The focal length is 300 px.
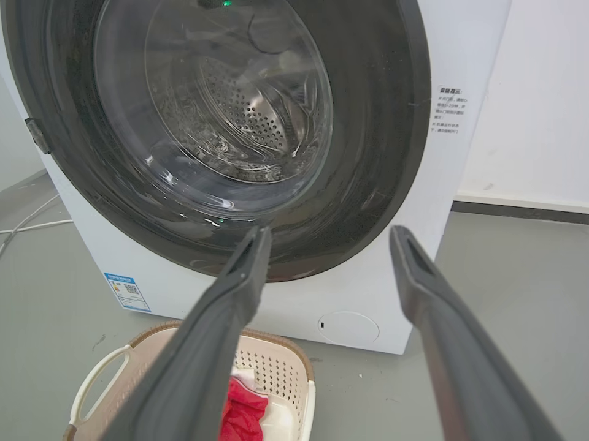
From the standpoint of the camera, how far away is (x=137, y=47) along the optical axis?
0.382 meters

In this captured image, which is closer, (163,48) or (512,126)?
(163,48)

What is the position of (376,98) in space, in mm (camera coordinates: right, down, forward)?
(77, -116, 280)

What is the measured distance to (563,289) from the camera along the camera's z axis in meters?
0.703

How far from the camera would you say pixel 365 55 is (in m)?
0.263

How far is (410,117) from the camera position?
0.891 feet

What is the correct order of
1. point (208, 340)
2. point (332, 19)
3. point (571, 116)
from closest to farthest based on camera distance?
1. point (208, 340)
2. point (332, 19)
3. point (571, 116)

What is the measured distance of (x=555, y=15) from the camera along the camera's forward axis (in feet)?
2.088

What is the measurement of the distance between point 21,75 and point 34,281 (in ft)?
2.251

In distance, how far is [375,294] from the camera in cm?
48.9

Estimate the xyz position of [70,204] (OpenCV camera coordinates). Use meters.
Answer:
(-0.376, -0.028, 0.539)

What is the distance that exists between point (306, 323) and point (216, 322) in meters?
0.530

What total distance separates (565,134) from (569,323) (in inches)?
20.98

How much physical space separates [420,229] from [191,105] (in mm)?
354

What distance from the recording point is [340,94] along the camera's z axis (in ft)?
0.991

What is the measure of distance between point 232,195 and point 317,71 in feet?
0.713

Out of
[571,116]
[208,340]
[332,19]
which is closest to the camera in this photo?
[208,340]

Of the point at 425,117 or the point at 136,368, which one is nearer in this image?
the point at 425,117

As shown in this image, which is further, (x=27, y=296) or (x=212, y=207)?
(x=27, y=296)

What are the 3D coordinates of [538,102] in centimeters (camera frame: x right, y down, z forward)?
(66.9, -32.7, 75.5)

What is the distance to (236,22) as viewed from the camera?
33.8 centimetres

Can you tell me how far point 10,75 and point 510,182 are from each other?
1.183 metres

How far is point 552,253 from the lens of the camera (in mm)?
811
